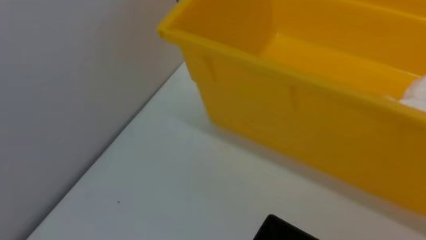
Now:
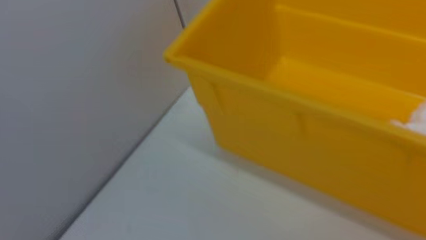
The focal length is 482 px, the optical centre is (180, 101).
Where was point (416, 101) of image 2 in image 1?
[410, 78]
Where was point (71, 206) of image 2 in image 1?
[63, 179]
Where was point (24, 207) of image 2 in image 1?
[17, 179]
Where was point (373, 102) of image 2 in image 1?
[366, 79]
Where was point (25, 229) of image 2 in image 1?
[18, 201]
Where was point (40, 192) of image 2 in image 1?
[33, 165]
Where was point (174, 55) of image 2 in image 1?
[168, 28]
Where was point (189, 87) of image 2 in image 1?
[183, 62]
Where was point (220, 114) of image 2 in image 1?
[213, 89]
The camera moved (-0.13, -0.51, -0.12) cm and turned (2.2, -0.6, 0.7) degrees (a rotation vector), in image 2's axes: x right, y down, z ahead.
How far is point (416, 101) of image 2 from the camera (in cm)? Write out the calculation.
Match in image 1: (410, 78)
Lens distortion: small
Without the rotation = (410, 78) rotated by (-2.2, 0.6, -0.7) degrees = (416, 94)
Disparity in y = 94 - 101 = -7 px, too small to triangulate
Depth ≈ 39.7 cm
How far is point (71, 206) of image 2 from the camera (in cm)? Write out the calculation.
Match in image 1: (63, 179)
Lens distortion: small
Without the rotation = (63, 179) rotated by (-2.2, 0.6, -0.7) degrees = (69, 199)
Disparity in y = 199 - 206 = -7 px, too small to triangulate
Depth ≈ 39.5 cm
